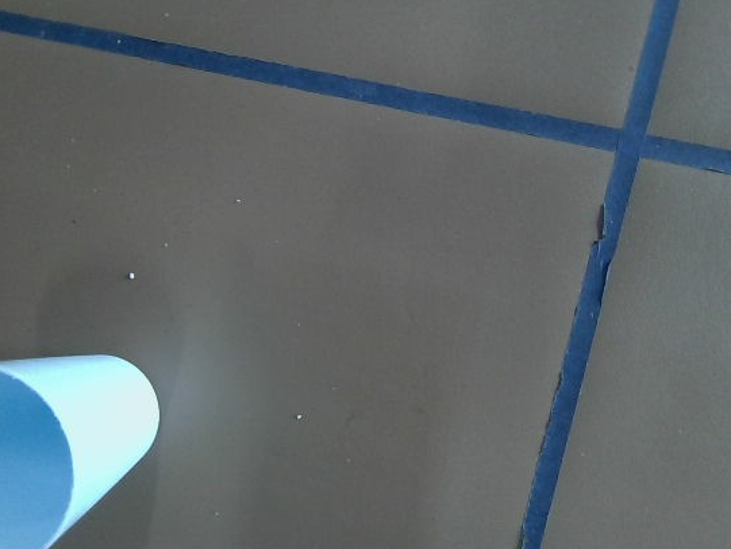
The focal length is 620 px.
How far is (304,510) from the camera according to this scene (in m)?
0.299

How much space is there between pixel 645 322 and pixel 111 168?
25.9cm

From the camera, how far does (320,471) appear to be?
29.7 cm

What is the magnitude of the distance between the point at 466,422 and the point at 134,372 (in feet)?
0.517

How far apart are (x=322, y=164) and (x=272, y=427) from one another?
127mm

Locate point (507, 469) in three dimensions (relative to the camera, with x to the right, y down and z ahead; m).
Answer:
(0.064, 0.089, 0.283)

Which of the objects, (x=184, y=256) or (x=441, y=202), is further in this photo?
(x=184, y=256)

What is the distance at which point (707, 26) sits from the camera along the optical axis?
0.858 feet

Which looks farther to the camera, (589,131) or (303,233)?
(303,233)

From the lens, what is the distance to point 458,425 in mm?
285

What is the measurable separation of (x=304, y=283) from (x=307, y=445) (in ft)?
0.252

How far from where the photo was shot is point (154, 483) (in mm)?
310

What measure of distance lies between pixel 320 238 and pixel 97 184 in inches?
4.52

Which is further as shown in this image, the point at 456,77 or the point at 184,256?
the point at 184,256

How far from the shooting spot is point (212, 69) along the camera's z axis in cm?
29.7

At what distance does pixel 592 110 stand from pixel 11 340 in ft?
0.989

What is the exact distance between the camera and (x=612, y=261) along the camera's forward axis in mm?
272

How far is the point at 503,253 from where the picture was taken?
0.915 ft

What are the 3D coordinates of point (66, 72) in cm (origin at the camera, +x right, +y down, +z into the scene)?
(-14.7, -9.9, 30.9)

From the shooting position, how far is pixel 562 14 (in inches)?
10.65

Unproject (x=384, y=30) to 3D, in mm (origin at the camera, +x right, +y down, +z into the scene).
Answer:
(9, -111, 283)
